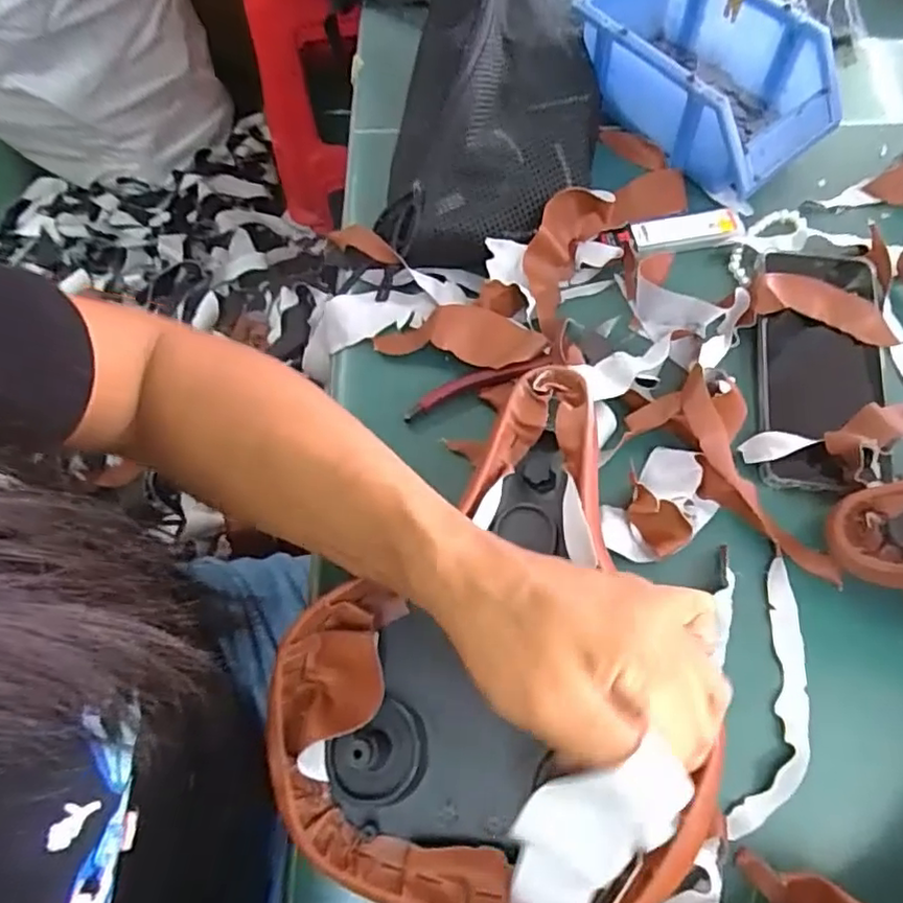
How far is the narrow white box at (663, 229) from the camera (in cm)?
44.8
